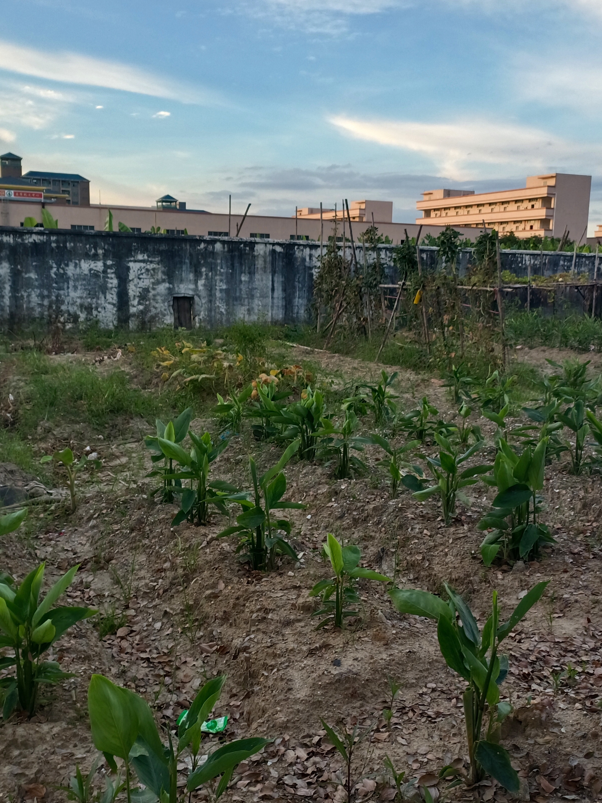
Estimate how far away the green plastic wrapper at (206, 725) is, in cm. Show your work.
Endpoints: (177, 719), (227, 726)
Real size ≈ 17.8 cm
Apparent size = √((227 - 177)² + (726 - 719)²) = 50 px
Focal length ≈ 780 px
Distance = focal length × real size / apparent size = 780 × 17.8 / 50 = 277.7 cm
